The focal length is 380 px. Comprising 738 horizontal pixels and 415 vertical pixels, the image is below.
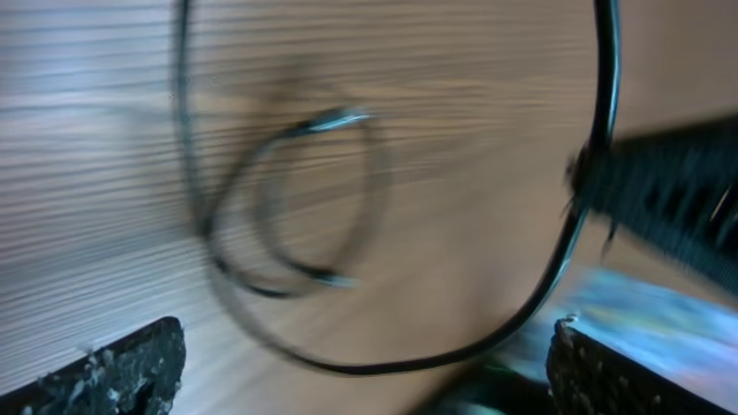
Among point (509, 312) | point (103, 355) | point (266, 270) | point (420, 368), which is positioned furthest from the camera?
point (509, 312)

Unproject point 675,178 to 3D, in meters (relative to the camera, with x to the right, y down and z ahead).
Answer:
(0.074, -0.007, 0.091)

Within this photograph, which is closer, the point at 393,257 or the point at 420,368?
the point at 393,257

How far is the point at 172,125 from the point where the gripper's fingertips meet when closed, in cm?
16.5

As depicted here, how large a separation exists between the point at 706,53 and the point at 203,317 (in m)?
0.917

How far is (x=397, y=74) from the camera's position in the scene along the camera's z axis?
0.297 meters

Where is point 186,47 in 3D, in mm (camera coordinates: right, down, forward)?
(-95, -83, 193)

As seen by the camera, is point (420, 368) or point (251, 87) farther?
point (420, 368)

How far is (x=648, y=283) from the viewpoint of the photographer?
0.851 meters

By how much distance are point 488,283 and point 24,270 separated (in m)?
0.464

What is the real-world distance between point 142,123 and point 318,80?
111 millimetres

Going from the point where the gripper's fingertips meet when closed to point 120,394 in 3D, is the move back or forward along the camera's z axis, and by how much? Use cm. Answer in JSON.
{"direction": "back", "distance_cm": 2.2}

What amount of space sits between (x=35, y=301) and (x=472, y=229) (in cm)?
38.2

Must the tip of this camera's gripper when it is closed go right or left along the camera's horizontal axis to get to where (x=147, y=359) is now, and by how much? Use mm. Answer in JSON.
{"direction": "left", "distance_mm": 47}

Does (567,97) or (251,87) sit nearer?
(251,87)

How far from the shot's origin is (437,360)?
46.0 cm

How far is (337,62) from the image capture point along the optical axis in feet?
0.843

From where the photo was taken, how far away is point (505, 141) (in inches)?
17.26

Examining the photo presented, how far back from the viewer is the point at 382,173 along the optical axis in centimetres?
31.3

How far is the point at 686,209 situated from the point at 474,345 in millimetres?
475

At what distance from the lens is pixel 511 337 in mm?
599

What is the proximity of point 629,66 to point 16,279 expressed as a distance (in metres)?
0.853

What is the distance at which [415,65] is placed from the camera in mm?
308

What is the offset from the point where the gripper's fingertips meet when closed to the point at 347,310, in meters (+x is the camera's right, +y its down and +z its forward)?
(-0.019, 0.055, 0.231)

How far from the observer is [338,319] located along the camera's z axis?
321 millimetres

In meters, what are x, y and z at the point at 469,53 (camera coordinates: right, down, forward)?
(0.094, -0.146, 0.352)

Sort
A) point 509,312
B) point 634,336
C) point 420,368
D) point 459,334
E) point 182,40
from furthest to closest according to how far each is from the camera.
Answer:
point 634,336
point 509,312
point 459,334
point 420,368
point 182,40
